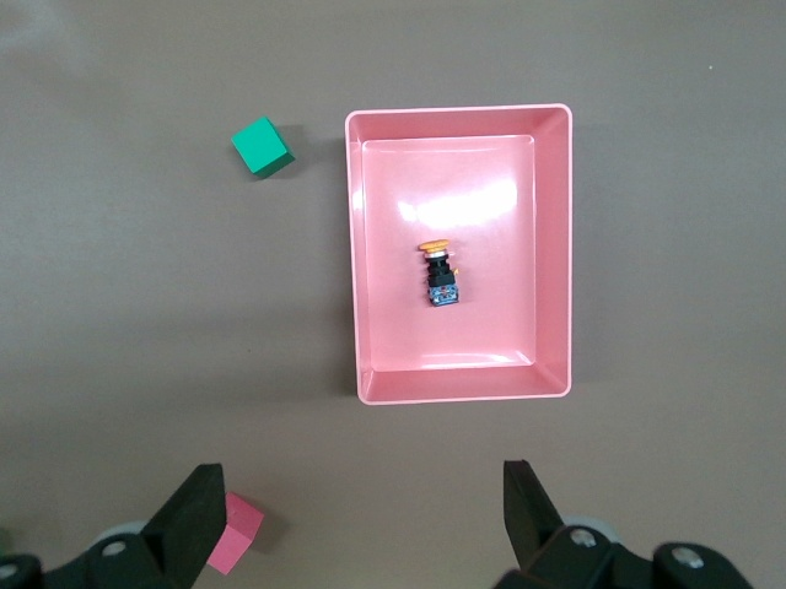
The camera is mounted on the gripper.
Question: width of the green cube at <260, 146> more than 3 cm?
Answer: yes

Question: Quick one: in the image, is the green cube at <260, 146> right of the shallow pink plastic tray at <475, 178> or left of it?
Answer: left

